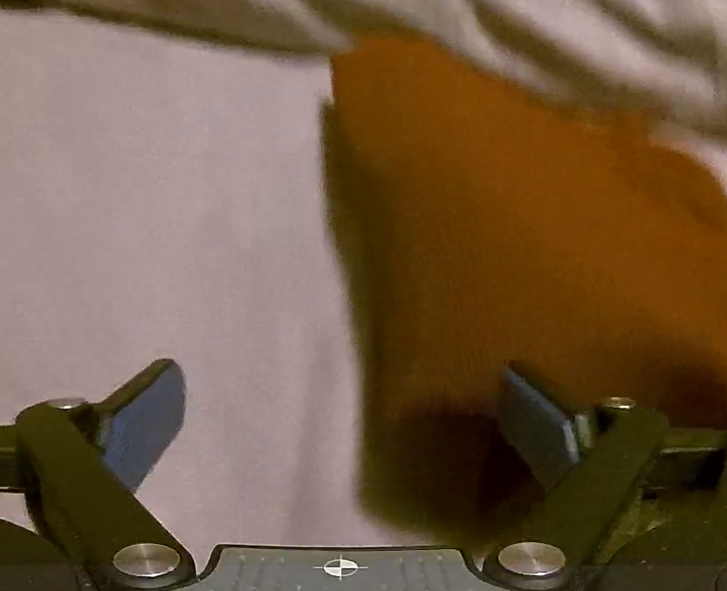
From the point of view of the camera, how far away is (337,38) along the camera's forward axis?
40.3 cm

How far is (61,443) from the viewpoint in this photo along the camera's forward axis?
0.280 ft

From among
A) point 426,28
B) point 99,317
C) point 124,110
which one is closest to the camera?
point 99,317

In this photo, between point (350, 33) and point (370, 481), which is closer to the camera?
point (370, 481)

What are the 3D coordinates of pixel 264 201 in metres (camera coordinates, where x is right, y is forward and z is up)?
(-0.049, 0.319, 0.046)

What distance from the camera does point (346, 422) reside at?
24.8cm

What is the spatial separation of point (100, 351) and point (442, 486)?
14.0 centimetres

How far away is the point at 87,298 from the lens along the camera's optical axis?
0.257 meters

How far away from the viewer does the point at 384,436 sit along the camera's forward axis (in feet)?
0.808

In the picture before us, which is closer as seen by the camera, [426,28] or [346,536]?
[346,536]

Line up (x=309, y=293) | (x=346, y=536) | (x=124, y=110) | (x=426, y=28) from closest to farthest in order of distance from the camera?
(x=346, y=536) → (x=309, y=293) → (x=124, y=110) → (x=426, y=28)

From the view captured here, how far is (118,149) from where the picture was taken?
0.319 metres

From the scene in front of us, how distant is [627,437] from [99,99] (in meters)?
0.343

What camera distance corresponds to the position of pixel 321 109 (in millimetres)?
379

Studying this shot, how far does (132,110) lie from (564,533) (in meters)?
0.339

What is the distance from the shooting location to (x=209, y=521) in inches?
8.27

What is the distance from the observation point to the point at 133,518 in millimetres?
71

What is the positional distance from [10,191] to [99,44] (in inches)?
5.78

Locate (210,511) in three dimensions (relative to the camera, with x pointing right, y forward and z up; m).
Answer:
(-0.051, 0.212, -0.076)

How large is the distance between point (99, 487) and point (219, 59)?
0.366 metres

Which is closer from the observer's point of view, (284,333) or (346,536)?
(346,536)

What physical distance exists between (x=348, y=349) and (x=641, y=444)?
189mm

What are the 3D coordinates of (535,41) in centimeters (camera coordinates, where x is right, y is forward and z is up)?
(11.8, 40.7, 16.9)
